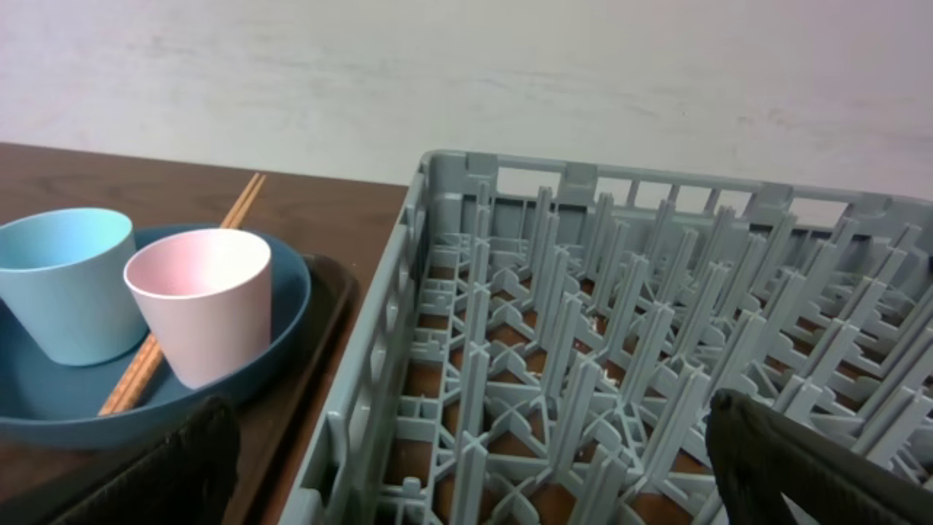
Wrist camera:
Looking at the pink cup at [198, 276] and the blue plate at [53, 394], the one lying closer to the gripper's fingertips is the pink cup.
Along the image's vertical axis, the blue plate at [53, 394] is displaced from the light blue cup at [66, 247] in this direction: down.
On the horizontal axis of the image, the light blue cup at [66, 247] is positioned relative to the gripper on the left.
